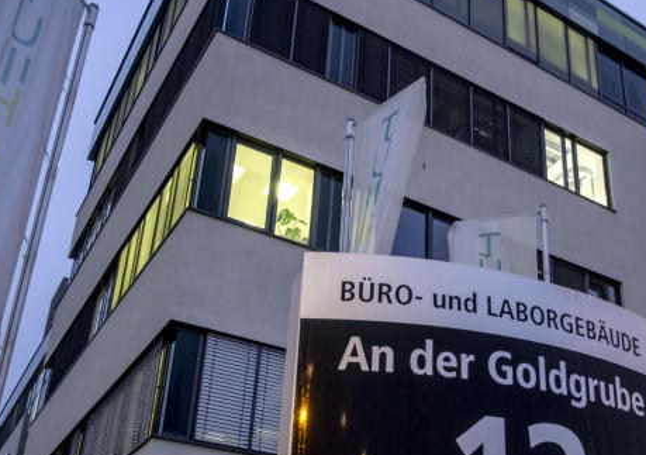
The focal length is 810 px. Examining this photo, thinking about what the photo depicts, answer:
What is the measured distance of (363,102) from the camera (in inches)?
766

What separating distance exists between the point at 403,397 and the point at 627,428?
1.65 metres

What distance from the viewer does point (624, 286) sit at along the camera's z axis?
21.9 meters

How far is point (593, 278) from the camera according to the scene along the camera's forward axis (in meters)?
21.6

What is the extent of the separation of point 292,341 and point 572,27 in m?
23.8

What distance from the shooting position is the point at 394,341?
4890mm

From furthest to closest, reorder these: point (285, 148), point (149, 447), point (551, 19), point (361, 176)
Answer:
point (551, 19) > point (285, 148) > point (149, 447) > point (361, 176)

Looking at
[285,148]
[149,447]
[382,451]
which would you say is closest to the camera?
[382,451]

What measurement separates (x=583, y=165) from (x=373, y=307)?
20.2 m

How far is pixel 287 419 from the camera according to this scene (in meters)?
4.75

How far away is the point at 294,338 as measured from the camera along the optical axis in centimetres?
500

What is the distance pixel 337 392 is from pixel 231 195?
12434 mm

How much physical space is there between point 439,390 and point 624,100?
79.0 feet

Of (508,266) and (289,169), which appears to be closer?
(508,266)

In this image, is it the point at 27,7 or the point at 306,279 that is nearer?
the point at 306,279

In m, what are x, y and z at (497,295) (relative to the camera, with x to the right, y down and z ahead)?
(1.14, 0.44, 5.17)

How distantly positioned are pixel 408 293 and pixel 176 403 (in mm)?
10500

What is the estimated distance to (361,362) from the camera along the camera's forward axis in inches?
190

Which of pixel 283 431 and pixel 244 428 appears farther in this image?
pixel 244 428

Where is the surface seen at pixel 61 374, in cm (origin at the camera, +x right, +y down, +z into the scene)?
(-826, 473, 2683)

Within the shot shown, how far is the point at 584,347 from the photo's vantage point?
524 centimetres

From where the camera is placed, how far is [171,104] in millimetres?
20567

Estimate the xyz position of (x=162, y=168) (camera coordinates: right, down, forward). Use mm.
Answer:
(-3681, -1330, 19868)
